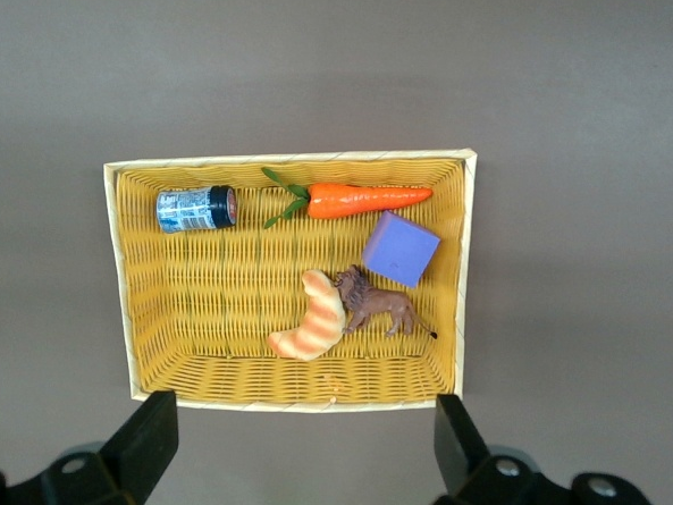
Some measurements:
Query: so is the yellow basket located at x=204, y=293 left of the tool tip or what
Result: yes
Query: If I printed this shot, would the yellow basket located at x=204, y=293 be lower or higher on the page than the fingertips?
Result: The yellow basket located at x=204, y=293 is higher in the shot.
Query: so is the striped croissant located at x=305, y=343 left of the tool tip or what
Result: yes
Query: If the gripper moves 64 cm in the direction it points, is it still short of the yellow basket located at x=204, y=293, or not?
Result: no
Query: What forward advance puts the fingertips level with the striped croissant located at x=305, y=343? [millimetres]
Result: Close to 346 mm.
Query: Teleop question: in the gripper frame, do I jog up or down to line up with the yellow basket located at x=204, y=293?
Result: For pointing at the yellow basket located at x=204, y=293, the required vertical shift in the tool frame is down.
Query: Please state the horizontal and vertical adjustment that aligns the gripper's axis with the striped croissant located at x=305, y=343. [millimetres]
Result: It's 26 mm to the left and 99 mm down in the gripper's frame.
